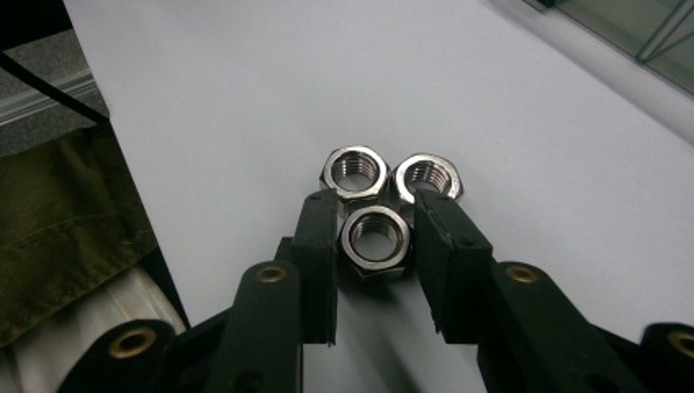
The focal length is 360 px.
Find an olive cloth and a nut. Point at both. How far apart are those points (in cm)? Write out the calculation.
Olive cloth: pixel (76, 230), depth ~ 15.5 cm
Nut: pixel (372, 267), depth ~ 8.9 cm
Difference in the image plane ~ 12.5 cm
Depth difference = 15.5 - 8.9 = 6.6 cm
Distance = sqrt(difference in the image plane**2 + depth difference**2) = sqrt(12.5**2 + 6.6**2) = 14.1 cm
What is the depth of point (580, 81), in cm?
15.0
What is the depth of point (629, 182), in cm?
12.5
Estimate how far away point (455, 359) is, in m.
0.099
